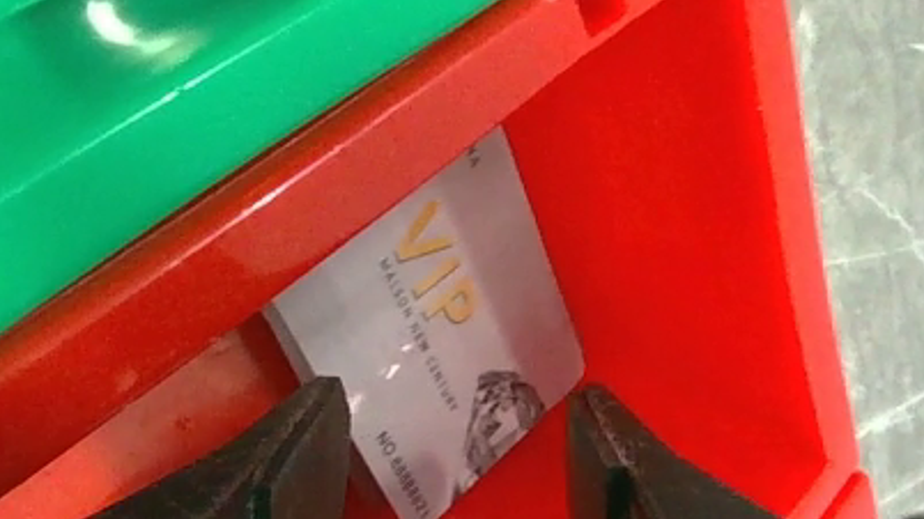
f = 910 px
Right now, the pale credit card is 3.1 cm from the gripper tips.
